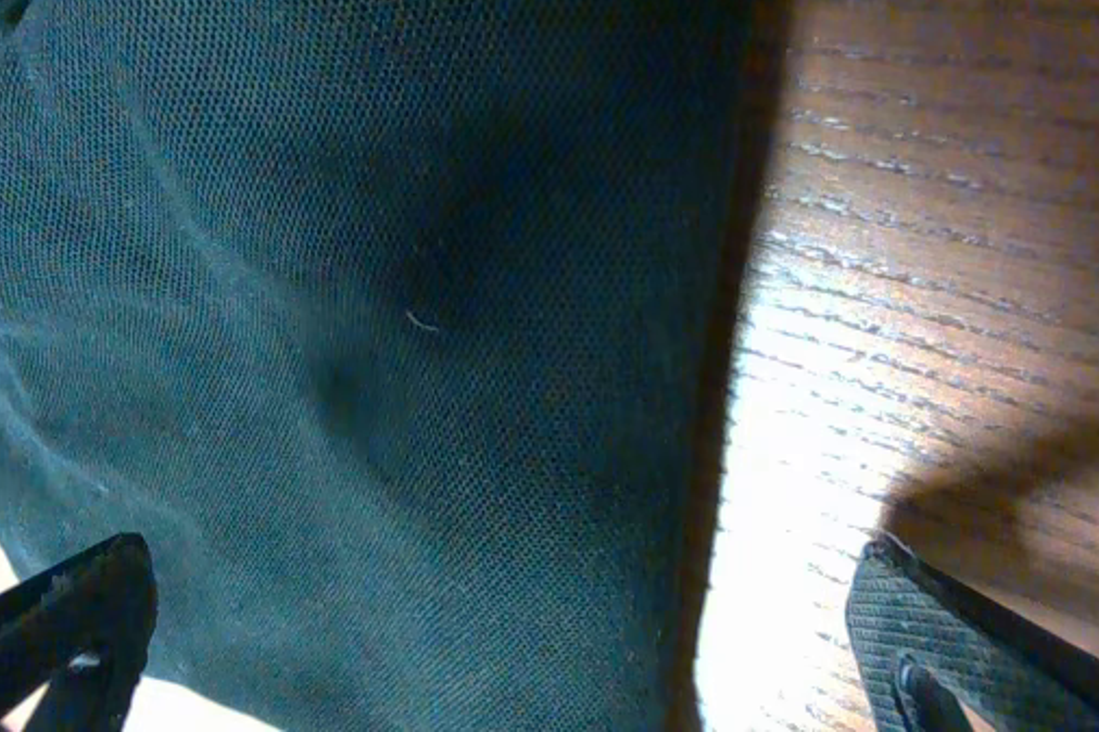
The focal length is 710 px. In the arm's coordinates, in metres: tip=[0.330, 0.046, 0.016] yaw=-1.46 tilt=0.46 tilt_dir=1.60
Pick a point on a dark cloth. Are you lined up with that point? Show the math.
Dark cloth: at (270, 229)
Where the gripper would land: (538, 542)
Offset right in the picture: about -0.035 m
Offset up in the picture: about 0.046 m
Picture right, in the arm's axes = (cos(yaw), sin(yaw)) = (cos(-1.46), sin(-1.46)) = (0.111, -0.994)
Picture up, in the arm's axes = (-sin(yaw), cos(yaw)) = (0.994, 0.111)
Move = offset right * picture right + offset up * picture up = -0.035 * (0.111, -0.994) + 0.046 * (0.994, 0.111) = (0.042, 0.040) m
New position = tip + move = (0.330, 0.046) + (0.042, 0.040) = (0.372, 0.086) m
Distance to move = sqrt(0.042^2 + 0.040^2) = 0.058 m
Lined up (within 0.02 m)? 0.058 >= 0.02, so no
